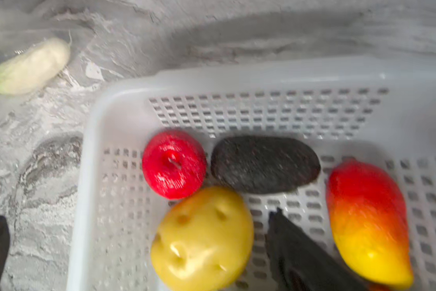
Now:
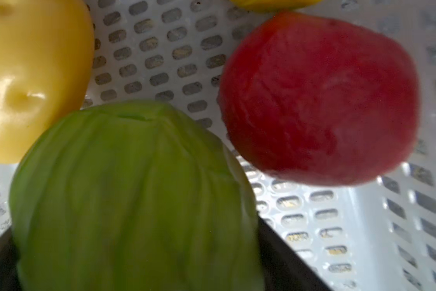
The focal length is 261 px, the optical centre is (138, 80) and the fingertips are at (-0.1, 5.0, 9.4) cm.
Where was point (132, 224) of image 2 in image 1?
out of view
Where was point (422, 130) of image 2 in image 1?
out of view
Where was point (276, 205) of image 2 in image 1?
out of view
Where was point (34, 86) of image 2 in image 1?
[224, 263]
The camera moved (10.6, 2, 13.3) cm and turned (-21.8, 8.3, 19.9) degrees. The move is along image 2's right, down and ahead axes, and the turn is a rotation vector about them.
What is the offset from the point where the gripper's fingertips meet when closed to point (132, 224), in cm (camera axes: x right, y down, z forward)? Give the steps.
Match in image 1: out of view, so can't triangulate
Estimated depth ≈ 6.0 cm
Right of the camera ≈ -0.1 cm
Down from the camera ≈ 3.1 cm
From the fingertips = (right, down, depth) - fingertips = (-0.1, 3.1, 6.0) - (-0.1, 5.0, 9.4) = (0.0, -1.9, -3.4) cm
Between the fingers? no
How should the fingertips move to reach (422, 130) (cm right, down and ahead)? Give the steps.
Match in image 1: out of view, so can't triangulate
Estimated depth ≈ 8.9 cm
Right of the camera = (x - centre x) · depth / focal length = (422 - 138) · 8.9 / 261 = 9.7 cm
Down from the camera = (y - centre y) · depth / focal length = (130 - 80) · 8.9 / 261 = 1.7 cm
From the fingertips = (right, down, depth) - fingertips = (9.7, 1.7, 8.9) - (-0.1, 5.0, 9.4) = (9.8, -3.3, -0.5) cm
Between the fingers? no
